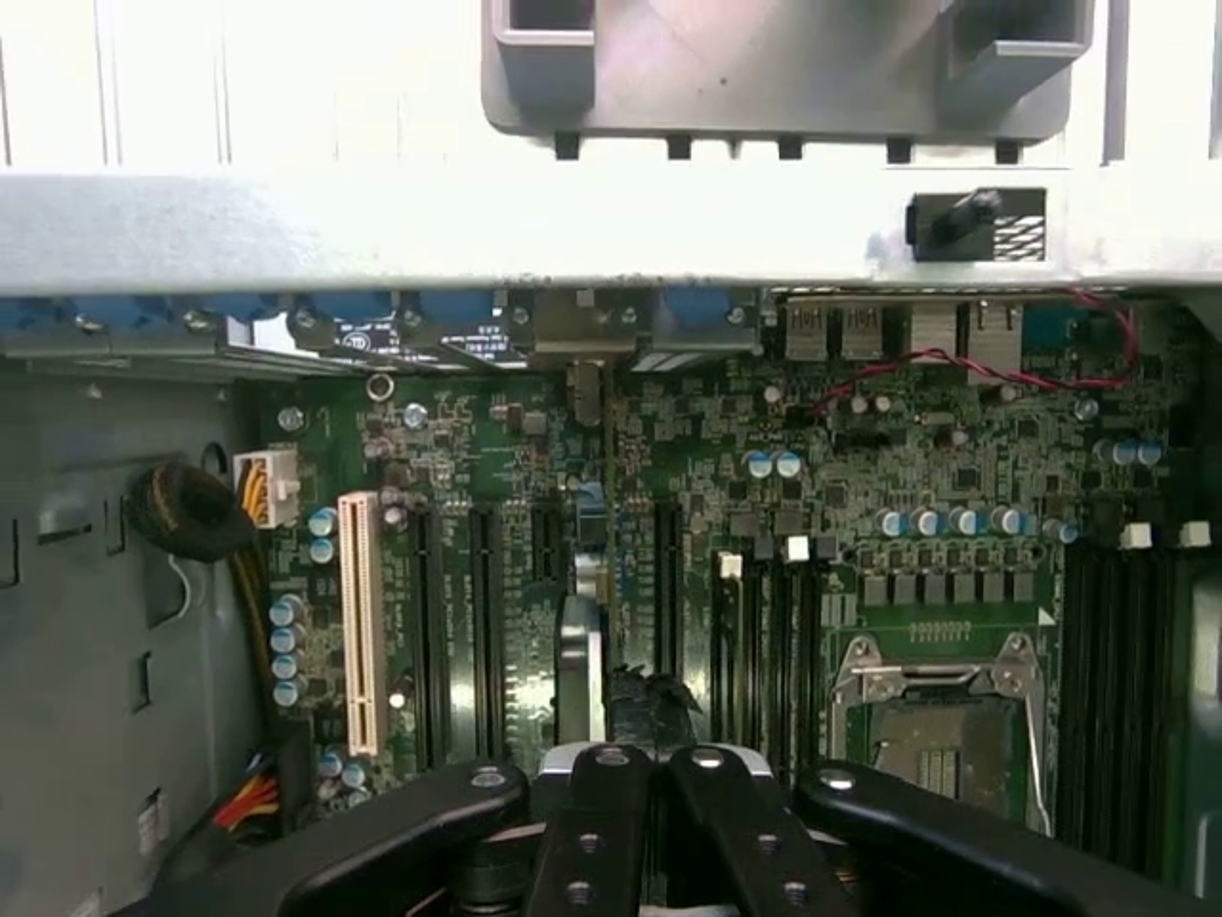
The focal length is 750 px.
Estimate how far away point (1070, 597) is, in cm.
26.0
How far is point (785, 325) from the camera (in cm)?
24.2
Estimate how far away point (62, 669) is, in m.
0.167
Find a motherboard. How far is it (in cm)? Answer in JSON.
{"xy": [812, 577], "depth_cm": 25.3}
